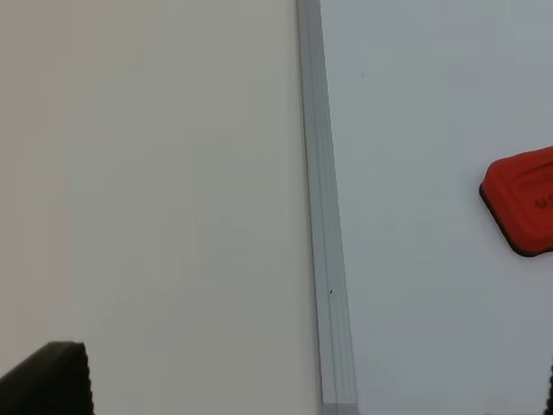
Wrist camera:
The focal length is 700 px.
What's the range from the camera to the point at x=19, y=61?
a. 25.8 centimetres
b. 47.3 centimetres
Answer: b
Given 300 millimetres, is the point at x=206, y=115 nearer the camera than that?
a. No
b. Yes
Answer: a
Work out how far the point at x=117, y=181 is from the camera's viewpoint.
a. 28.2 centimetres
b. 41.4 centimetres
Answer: b
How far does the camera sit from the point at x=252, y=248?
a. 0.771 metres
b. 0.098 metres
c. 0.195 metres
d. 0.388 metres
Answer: d
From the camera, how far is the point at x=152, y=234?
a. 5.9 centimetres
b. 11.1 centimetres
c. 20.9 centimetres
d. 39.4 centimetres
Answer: d
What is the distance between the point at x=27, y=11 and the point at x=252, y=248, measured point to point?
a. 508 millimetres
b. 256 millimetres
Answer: b
